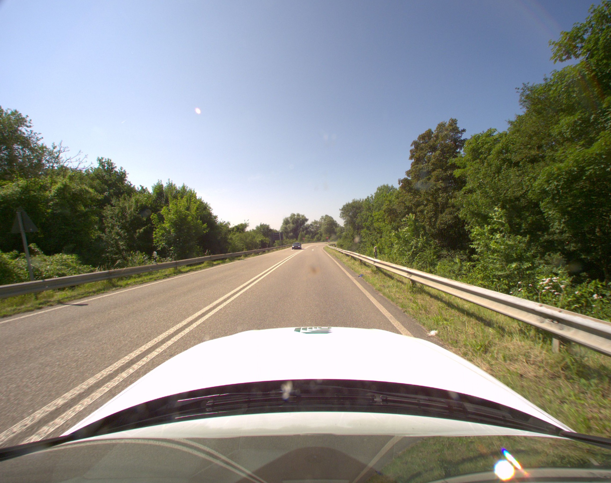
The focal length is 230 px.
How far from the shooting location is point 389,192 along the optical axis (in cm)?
5861

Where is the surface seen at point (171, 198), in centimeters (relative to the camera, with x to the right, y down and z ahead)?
(-1425, -427, 2364)

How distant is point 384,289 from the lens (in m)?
6.65

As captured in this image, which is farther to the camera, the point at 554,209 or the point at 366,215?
the point at 366,215

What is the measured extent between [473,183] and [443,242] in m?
9.91

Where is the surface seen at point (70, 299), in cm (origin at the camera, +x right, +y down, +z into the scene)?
(-688, 167, 656)

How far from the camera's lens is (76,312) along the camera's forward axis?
5315 mm

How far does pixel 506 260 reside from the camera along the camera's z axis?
7179 mm

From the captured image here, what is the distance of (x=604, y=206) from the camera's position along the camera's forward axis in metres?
7.40

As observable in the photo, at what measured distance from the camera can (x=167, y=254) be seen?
2300 centimetres

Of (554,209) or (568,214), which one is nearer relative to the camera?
(568,214)

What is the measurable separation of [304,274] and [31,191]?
649 inches

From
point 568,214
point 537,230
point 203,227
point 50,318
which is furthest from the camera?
point 203,227

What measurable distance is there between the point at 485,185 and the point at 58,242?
924 inches

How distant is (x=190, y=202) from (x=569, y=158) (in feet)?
95.9

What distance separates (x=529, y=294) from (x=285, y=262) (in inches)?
520

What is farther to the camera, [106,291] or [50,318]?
[106,291]

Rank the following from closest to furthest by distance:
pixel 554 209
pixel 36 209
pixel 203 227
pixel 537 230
pixel 554 209 < pixel 537 230 < pixel 36 209 < pixel 203 227

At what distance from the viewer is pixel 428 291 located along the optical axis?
23.2 ft

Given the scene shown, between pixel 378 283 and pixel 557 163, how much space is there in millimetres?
7072

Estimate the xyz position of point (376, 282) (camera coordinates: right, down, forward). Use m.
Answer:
(2.27, 1.43, 7.77)

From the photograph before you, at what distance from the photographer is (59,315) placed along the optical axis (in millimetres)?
5123

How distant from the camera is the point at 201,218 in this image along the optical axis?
26521 millimetres
